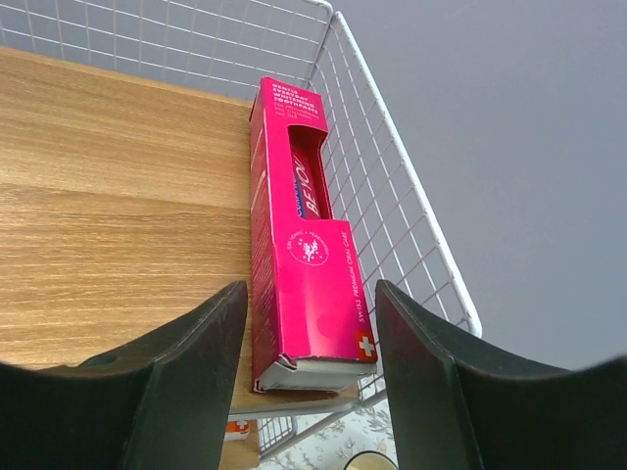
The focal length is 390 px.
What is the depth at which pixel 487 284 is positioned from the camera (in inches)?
17.18

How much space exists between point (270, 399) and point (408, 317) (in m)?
0.07

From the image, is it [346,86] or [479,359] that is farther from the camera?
[346,86]

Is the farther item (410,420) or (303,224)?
(303,224)

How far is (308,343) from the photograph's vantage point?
12.1 centimetres

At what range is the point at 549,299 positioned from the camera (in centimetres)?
41.8

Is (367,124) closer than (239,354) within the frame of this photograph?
No

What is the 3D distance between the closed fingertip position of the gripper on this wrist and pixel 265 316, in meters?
0.02

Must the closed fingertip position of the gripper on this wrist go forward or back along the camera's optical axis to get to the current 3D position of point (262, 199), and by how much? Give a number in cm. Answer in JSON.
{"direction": "forward", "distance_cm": 1.9}

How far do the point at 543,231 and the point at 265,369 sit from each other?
344 mm

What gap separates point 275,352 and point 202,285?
0.180ft

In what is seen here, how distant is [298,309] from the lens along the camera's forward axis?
127mm

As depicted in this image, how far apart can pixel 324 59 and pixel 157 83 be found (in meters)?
0.10

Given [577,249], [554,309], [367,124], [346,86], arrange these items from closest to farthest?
[367,124]
[346,86]
[577,249]
[554,309]

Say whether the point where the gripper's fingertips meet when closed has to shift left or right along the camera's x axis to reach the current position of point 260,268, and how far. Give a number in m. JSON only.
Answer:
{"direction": "left", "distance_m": 0.020}

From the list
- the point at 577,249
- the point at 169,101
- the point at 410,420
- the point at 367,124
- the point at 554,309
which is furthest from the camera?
the point at 554,309

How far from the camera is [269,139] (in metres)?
0.18

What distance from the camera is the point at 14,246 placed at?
0.14 m

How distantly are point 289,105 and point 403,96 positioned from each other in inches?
7.60

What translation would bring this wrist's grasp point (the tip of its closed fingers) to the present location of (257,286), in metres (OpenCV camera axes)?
(-0.021, 0.000, 0.006)

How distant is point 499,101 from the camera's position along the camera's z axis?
12.57 inches

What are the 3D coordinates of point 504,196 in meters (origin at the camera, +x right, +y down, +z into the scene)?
(0.180, -0.041, 0.363)

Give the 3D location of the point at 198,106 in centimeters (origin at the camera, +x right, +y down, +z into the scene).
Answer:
(-6.9, -8.0, 22.9)

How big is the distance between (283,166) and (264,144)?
0.068 ft

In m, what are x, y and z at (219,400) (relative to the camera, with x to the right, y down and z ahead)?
(-0.026, 0.045, 0.107)

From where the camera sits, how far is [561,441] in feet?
0.14

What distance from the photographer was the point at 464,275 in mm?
440
